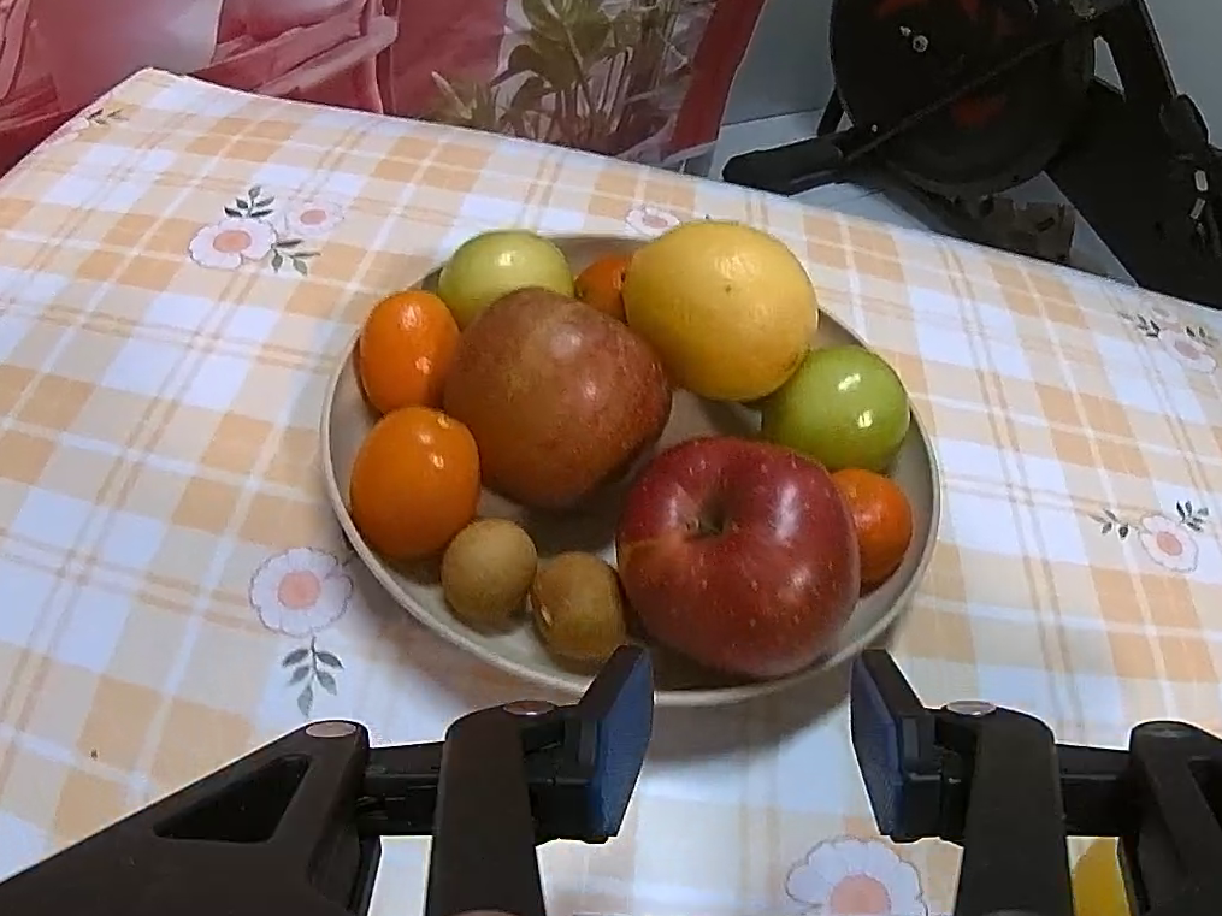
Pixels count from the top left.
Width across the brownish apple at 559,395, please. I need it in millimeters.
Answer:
54 mm
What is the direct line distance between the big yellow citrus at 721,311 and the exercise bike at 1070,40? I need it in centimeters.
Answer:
113.1 cm
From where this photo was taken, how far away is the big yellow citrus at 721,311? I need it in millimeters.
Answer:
264 mm
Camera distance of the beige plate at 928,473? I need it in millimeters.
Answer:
297 mm
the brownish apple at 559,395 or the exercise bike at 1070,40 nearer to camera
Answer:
the brownish apple
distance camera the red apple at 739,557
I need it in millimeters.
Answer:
213 mm
